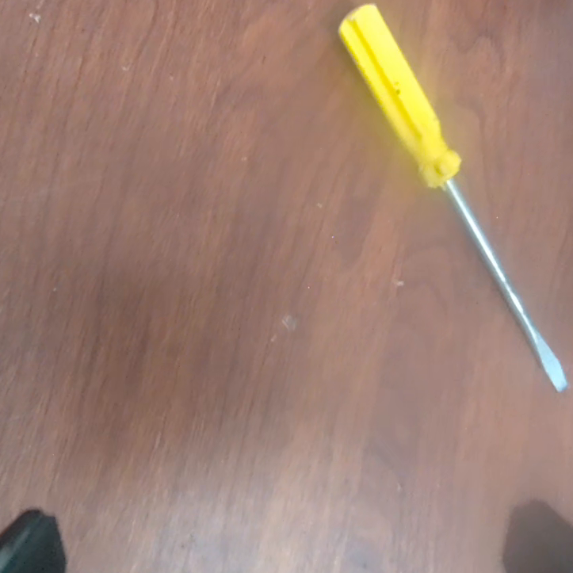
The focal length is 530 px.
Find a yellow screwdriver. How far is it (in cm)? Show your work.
Position in the image: (367, 36)
Endpoints: (353, 12), (562, 391)
Apparent span = sqrt((562 - 353)**2 + (391 - 12)**2) = 433 px
Actual span ~ 16.2 cm
Distance from the camera = focal length * actual span / apparent span = 530 * 16.2 / 433 = 19.8 cm
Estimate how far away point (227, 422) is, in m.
0.177
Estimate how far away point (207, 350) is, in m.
0.178
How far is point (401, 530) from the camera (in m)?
0.188
